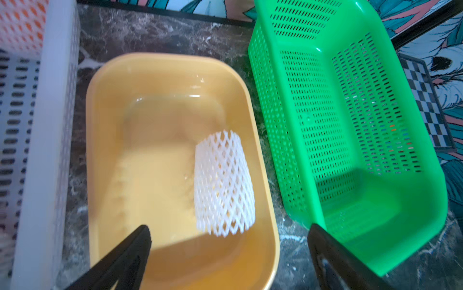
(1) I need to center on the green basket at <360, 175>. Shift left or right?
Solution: right
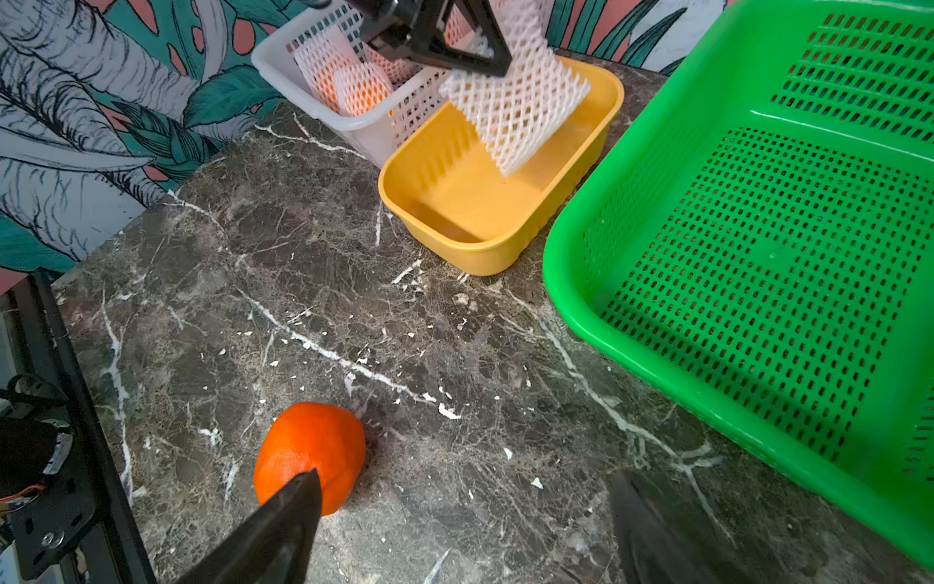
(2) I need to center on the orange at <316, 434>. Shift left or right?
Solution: left
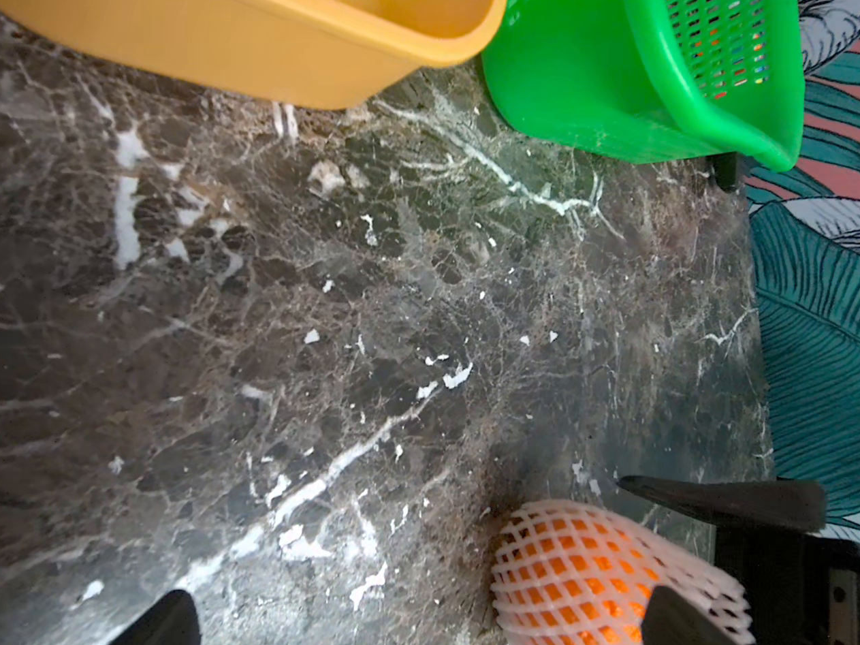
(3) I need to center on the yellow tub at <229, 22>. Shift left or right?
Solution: left
